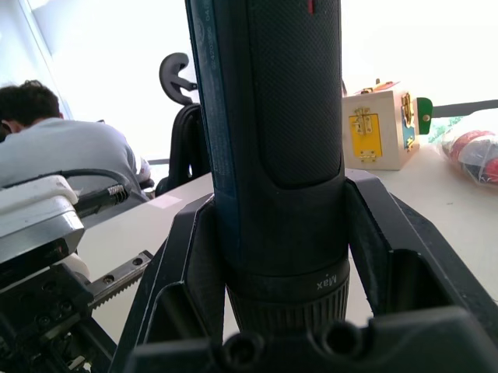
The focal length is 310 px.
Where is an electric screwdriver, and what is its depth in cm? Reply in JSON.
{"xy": [267, 54], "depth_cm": 6.2}
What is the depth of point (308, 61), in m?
0.064
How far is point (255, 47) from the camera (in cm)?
6.1
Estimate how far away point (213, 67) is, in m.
0.066
